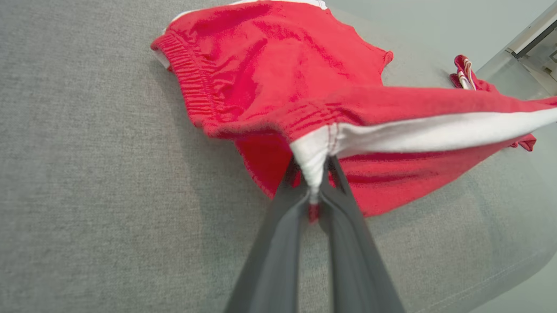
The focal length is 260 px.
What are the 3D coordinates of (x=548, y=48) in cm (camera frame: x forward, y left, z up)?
(319.7, -393.0, 155.7)

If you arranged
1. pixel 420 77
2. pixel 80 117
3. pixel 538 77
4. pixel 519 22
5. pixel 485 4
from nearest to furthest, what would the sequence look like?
pixel 80 117
pixel 420 77
pixel 485 4
pixel 519 22
pixel 538 77

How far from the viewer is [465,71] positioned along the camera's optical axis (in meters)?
0.44

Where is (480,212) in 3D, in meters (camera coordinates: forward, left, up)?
(0.286, -0.239, -0.067)

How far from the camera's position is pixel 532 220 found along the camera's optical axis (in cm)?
33.5

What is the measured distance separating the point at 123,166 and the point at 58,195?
33 mm

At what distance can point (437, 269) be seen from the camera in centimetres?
22.8

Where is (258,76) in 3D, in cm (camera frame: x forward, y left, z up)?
(17.4, 1.3, 5.4)

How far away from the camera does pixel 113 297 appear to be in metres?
0.13

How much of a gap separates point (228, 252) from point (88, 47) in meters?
0.17

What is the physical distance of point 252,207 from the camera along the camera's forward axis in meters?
0.18

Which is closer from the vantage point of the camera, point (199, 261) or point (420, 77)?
point (199, 261)

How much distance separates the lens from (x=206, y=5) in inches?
10.38

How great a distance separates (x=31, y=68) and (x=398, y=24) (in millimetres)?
962

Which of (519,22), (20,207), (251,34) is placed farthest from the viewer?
(519,22)

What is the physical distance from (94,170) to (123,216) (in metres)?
0.03

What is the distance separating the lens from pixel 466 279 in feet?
0.79

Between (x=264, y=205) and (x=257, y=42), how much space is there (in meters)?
0.12

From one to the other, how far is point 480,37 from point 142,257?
1292mm

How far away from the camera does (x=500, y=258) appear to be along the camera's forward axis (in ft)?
0.90

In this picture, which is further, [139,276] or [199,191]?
[199,191]

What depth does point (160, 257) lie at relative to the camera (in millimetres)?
148

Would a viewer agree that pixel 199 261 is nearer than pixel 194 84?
Yes
